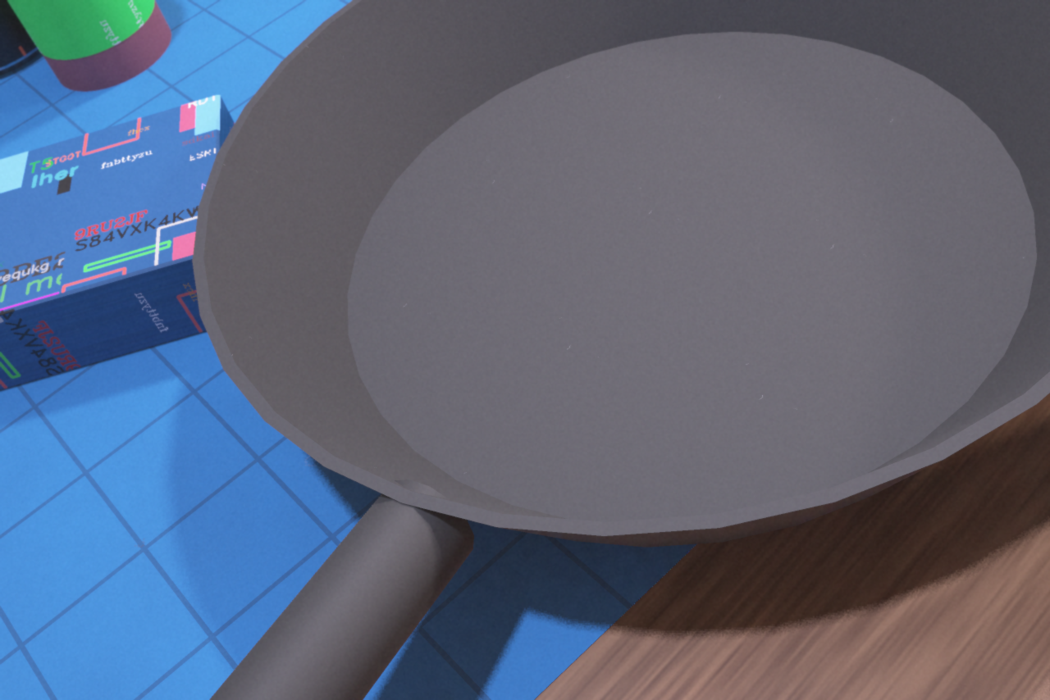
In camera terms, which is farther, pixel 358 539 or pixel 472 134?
pixel 472 134

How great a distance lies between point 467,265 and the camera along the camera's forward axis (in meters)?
0.325

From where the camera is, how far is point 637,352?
0.951 ft

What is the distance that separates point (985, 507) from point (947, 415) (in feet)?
0.076

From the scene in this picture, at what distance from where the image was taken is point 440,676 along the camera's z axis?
248 millimetres

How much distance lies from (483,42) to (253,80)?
0.100 m

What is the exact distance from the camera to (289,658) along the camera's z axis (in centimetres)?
19.9

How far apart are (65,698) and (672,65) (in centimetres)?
25.0

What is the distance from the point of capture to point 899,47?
339 millimetres

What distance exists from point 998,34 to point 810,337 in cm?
10.6

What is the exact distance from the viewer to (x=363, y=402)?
0.294 meters

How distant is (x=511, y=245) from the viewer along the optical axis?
12.84 inches

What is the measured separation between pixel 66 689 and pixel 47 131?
0.785 feet

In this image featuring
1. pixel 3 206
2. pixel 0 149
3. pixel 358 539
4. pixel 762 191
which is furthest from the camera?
pixel 0 149

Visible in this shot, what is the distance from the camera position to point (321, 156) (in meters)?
0.340

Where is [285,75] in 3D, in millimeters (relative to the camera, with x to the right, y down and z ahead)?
(-70, -81, 336)

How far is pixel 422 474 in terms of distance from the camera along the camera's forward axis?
0.263 m

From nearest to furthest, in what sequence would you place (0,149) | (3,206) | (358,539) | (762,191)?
(358,539), (762,191), (3,206), (0,149)

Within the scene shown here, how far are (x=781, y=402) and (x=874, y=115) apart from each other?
0.106 meters

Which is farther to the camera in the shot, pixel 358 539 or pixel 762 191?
pixel 762 191

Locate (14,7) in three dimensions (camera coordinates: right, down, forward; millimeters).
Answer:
(-188, -126, 420)

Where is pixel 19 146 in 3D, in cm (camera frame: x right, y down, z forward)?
(-18.9, -7.6, 42.6)

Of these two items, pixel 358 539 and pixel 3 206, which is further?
pixel 3 206
